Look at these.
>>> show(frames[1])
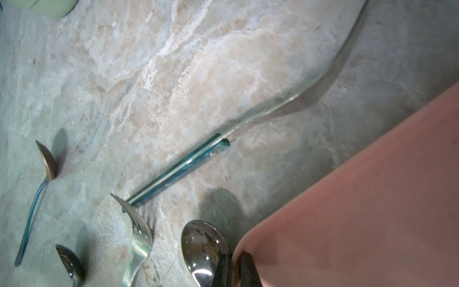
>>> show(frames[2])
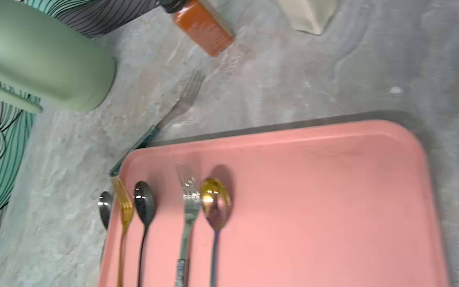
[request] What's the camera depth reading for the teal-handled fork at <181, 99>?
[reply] 15.2 inches
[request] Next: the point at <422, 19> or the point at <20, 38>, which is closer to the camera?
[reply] the point at <422, 19>
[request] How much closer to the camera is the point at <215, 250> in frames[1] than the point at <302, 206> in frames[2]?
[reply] 6.3 inches
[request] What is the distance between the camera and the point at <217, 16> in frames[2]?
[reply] 13.3 inches
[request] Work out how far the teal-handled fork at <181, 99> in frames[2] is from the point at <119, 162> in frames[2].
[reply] 5.3 inches
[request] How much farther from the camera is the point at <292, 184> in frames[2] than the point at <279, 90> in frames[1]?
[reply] 6.6 inches
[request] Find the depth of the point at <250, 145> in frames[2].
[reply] 11.5 inches
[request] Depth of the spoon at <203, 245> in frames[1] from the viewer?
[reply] 3.9 inches
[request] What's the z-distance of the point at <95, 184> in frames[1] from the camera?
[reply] 6.6 inches
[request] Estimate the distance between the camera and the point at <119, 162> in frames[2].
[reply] 16.0 inches
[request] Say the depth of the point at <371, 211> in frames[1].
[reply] 3.0 inches
